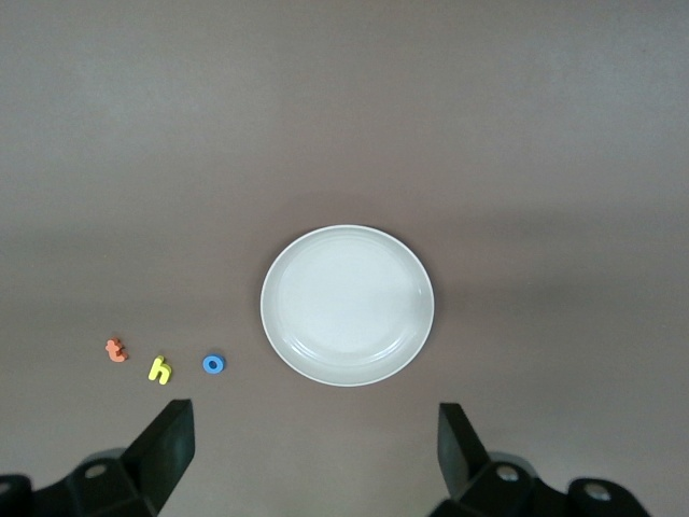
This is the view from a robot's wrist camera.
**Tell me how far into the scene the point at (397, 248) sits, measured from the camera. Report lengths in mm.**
It's roughly 459 millimetres from the lens.

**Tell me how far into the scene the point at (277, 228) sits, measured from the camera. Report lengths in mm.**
It's roughly 473 millimetres from the lens.

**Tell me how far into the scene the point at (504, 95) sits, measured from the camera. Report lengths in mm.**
It's roughly 430 millimetres from the lens.

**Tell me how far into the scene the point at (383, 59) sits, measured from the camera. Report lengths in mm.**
It's roughly 423 millimetres from the lens.

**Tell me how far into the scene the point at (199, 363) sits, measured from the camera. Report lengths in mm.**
It's roughly 524 millimetres from the lens.

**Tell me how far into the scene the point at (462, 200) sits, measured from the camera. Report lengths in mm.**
It's roughly 461 millimetres from the lens.

